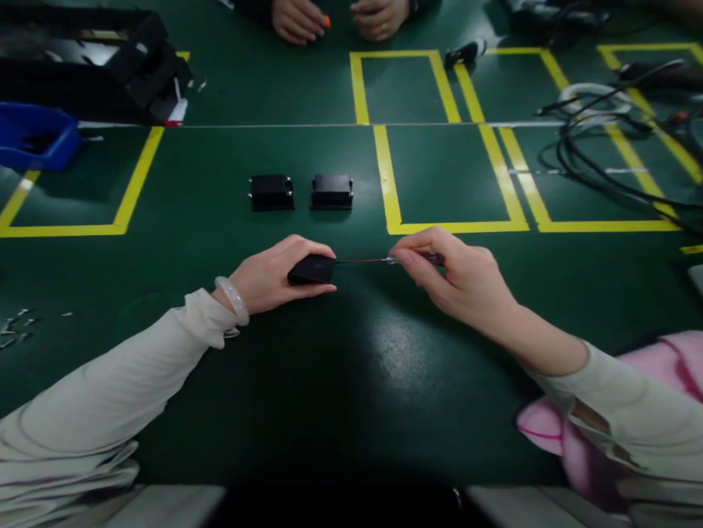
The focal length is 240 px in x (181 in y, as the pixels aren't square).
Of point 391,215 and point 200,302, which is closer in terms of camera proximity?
point 200,302

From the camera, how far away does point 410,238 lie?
0.628 ft

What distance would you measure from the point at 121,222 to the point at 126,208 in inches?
1.20

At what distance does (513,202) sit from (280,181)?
0.328 metres

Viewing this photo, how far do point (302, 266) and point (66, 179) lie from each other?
446 mm

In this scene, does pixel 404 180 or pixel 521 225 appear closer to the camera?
pixel 521 225

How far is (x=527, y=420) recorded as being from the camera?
24.6cm

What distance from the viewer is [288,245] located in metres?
0.245

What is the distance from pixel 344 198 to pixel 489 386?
33.9cm

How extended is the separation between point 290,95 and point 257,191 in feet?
1.077

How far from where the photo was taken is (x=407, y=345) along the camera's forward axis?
0.949 feet

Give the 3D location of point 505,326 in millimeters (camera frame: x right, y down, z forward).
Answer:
(116, 63, 197)

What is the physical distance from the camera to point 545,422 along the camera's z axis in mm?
244

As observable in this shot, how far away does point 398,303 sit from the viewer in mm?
293

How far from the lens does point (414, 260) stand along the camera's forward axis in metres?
0.191

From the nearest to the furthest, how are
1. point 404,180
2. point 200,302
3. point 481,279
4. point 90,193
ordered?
point 481,279 < point 200,302 < point 90,193 < point 404,180

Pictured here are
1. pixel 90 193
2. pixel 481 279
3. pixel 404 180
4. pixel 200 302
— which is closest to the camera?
pixel 481 279

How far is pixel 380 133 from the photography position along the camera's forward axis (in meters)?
0.410

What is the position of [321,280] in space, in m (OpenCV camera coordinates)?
(-0.033, 0.024, 0.262)

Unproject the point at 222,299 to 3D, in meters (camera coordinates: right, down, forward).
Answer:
(-0.121, 0.045, 0.219)

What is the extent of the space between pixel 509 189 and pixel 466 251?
0.932 feet

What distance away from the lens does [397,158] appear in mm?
1050
